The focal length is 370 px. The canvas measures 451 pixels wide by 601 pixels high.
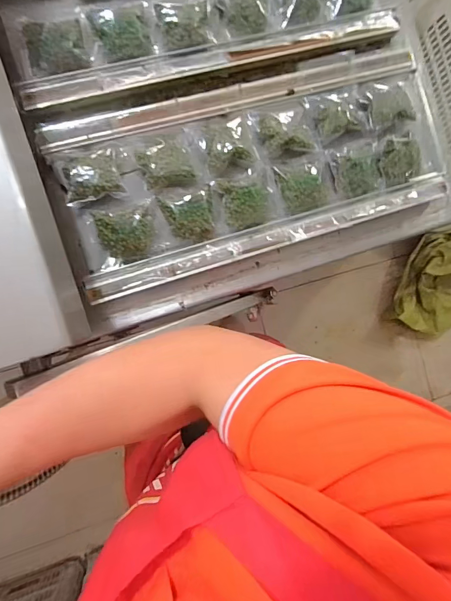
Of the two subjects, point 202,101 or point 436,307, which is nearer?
point 202,101

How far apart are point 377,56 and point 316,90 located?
130 mm

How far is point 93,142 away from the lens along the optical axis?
543mm

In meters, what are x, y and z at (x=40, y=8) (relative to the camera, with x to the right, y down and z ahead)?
(-0.263, -0.415, 0.530)

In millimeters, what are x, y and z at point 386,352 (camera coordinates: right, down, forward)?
(660, 213, 1529)

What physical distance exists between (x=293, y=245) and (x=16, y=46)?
1.620 ft

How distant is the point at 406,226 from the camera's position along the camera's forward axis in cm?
66.9

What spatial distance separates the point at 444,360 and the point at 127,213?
1.586 metres

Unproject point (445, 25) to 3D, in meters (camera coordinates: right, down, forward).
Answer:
(0.577, -0.722, 0.981)

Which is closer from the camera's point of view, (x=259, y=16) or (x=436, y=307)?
(x=259, y=16)

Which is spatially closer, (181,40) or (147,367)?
(147,367)

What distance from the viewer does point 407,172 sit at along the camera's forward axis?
0.610m

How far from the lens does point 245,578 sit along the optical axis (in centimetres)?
19.2

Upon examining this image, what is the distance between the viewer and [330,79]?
1.982 feet

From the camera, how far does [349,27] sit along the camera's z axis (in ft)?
1.986

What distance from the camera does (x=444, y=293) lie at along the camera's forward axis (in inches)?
59.87

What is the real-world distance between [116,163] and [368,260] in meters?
1.197

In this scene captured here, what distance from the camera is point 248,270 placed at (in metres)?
0.611

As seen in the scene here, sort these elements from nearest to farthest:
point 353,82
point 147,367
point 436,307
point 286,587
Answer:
point 286,587
point 147,367
point 353,82
point 436,307

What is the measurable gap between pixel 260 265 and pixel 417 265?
108.9 cm

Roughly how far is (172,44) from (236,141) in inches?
6.83

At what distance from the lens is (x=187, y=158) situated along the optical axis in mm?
546

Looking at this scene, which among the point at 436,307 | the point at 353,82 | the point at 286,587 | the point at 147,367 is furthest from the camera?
the point at 436,307
